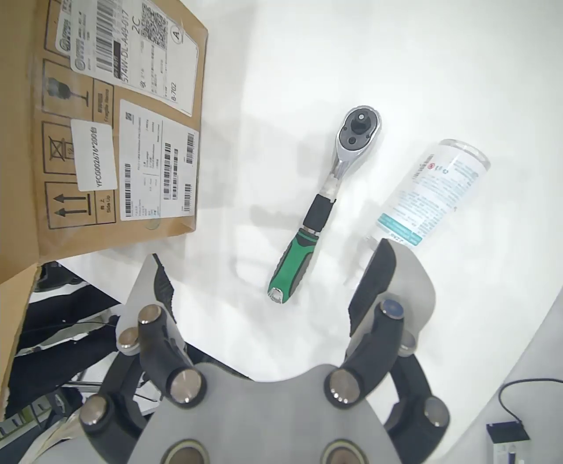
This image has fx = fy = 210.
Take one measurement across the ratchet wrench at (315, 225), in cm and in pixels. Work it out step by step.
Actual span ≈ 20.5 cm
Opposite edges: (280, 303), (370, 107)
Span in the image = sqrt((370 - 280)^2 + (303 - 107)^2) = 216 px
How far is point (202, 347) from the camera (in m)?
0.321
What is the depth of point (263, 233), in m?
0.250
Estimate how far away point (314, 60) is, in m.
0.197
